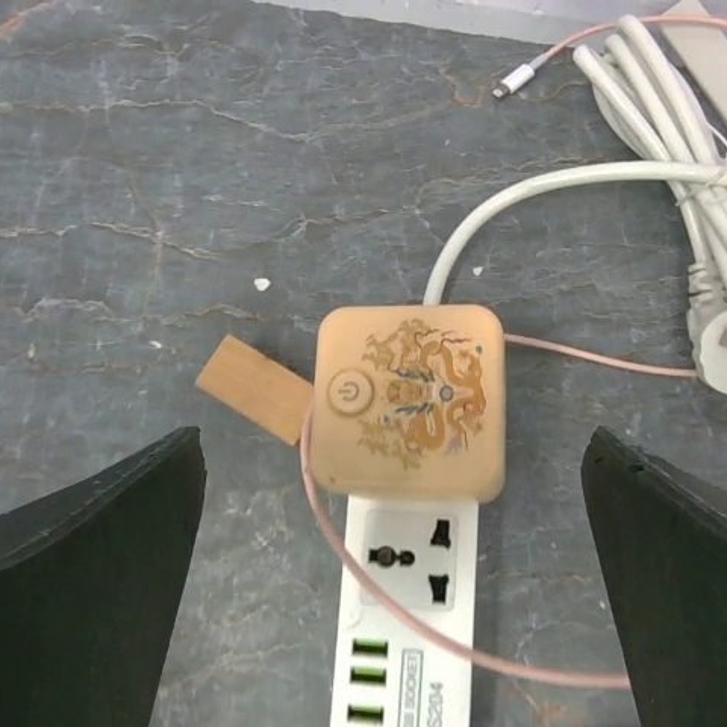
If this photo is mirrored horizontally, which side of the white socket strip will the small wooden block near 244,377 be on, right or left?
Options: left | right
right
Tallying items from right to left across the image, does the beige cube plug get tallied before the small wooden block near 244,377?
Options: no | yes
yes
